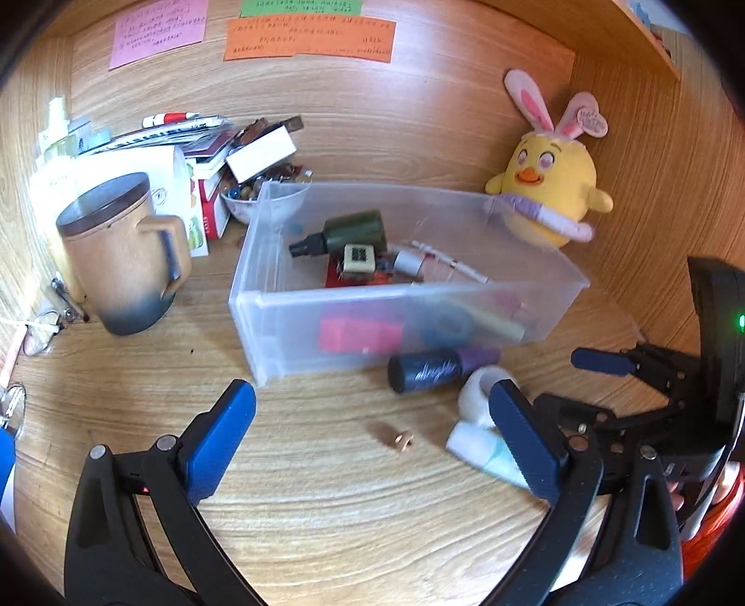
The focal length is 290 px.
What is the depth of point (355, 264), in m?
0.225
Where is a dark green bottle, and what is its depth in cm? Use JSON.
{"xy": [361, 228], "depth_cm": 24.8}
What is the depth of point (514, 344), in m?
0.227
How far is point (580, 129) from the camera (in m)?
0.281
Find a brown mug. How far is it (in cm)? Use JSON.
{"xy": [130, 283], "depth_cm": 15.6}
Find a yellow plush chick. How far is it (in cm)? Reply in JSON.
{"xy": [552, 169], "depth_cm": 29.0}
